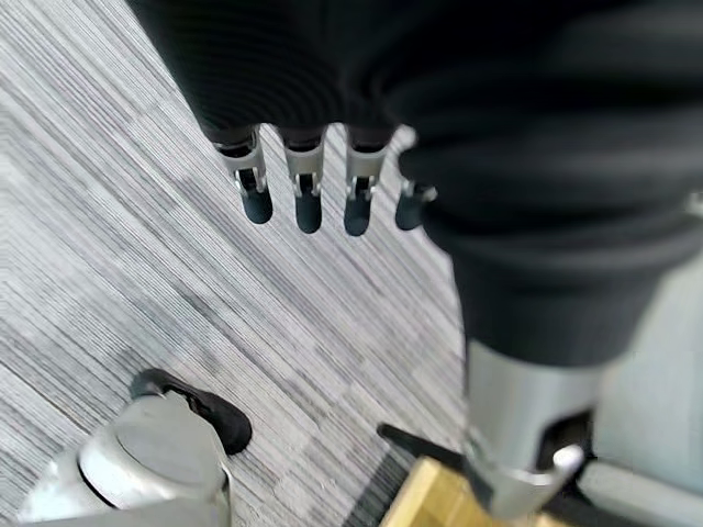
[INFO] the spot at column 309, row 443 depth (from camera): 56.2 centimeters
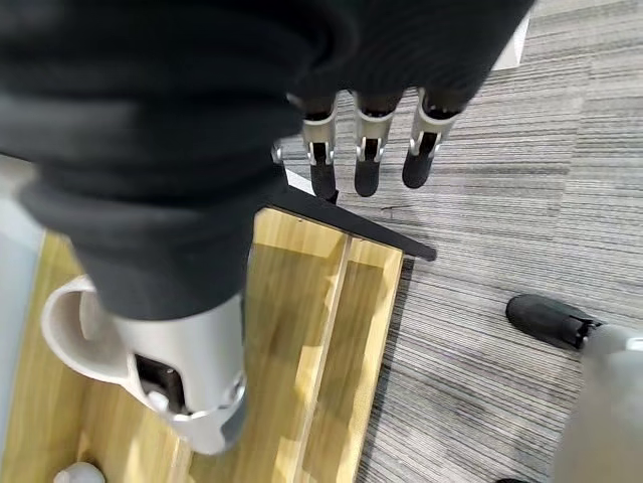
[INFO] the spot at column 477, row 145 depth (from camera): 61.2 centimeters
